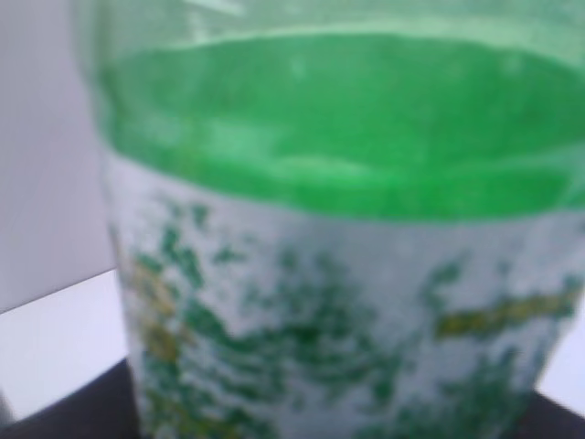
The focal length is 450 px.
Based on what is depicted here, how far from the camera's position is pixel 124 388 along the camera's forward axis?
0.247 feet

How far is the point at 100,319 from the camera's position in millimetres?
278

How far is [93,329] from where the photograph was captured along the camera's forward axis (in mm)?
271

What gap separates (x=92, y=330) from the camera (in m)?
0.271

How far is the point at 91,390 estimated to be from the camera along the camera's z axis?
7.4 centimetres

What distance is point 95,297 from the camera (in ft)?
0.961

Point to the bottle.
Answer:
(339, 229)

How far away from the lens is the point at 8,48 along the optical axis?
227 mm
